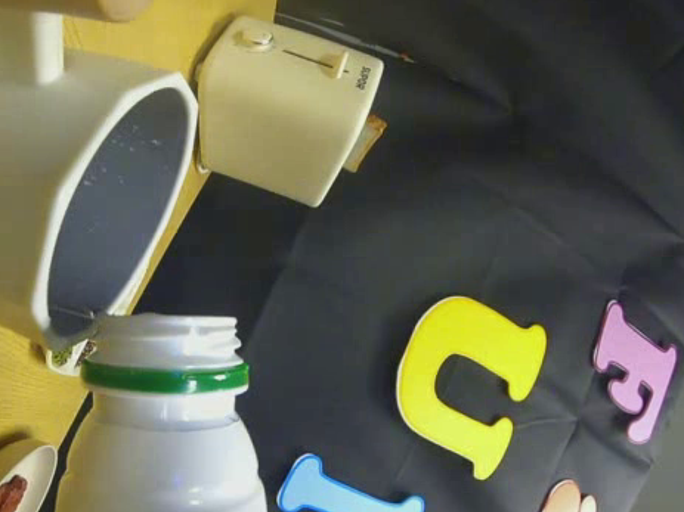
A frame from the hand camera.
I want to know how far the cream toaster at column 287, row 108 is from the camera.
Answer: 404 millimeters
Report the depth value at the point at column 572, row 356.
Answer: 836 millimeters
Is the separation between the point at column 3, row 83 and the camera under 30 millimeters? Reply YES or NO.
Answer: NO
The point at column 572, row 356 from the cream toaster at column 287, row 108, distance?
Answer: 730 millimeters
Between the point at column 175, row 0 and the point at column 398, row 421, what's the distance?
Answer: 684 millimeters
